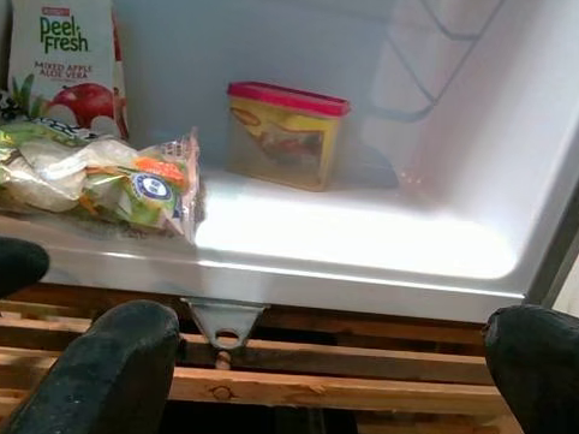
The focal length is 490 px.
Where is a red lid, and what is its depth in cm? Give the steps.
Location: (257, 91)
Edge pixels: (229, 86), (348, 110)
Size in pixels = √((348 − 229)² + (110 − 86)²) = 121 px
Actual size ≈ 9.5 cm
Distance from the camera = focal length × actual size / size in pixels = 490 × 9.5 / 121 = 38.5 cm
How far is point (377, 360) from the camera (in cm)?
29.3
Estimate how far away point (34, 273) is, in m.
0.179
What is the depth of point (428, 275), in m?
0.293
